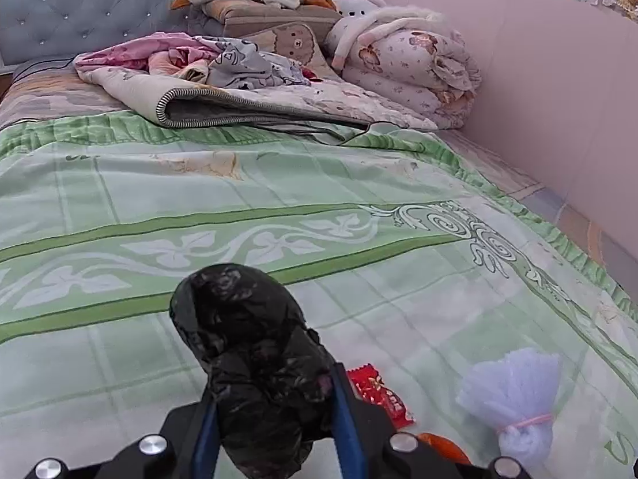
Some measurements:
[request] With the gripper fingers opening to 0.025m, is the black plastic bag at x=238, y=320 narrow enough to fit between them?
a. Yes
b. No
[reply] b. No
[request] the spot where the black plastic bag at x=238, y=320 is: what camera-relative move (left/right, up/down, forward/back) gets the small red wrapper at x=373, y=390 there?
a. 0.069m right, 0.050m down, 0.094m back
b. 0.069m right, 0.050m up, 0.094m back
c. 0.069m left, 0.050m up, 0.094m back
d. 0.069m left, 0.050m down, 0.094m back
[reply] c. 0.069m left, 0.050m up, 0.094m back
